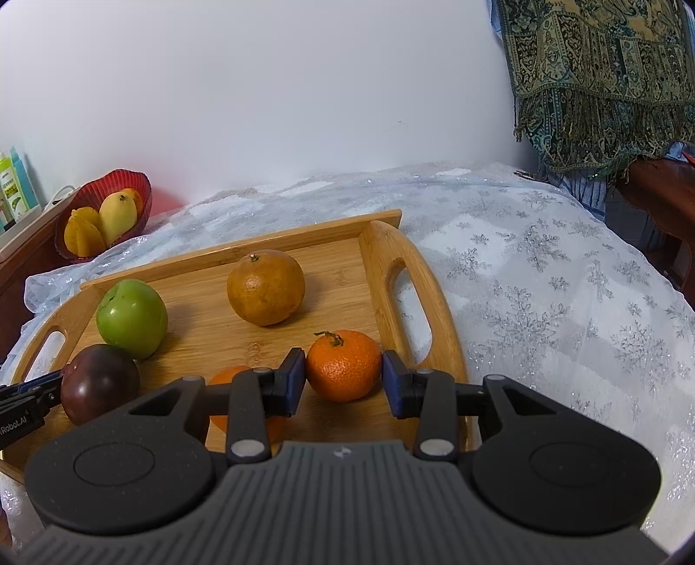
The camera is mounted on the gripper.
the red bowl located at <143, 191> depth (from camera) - 19.3 inches.
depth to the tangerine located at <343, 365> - 5.1 inches.
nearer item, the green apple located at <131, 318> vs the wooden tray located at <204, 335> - The green apple.
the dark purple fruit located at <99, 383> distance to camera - 5.8 inches.
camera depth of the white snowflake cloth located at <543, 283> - 8.8 inches.
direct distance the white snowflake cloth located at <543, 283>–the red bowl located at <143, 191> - 23.9 inches.
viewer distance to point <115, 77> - 17.3 inches.
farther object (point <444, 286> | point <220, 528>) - Point <444, 286>.
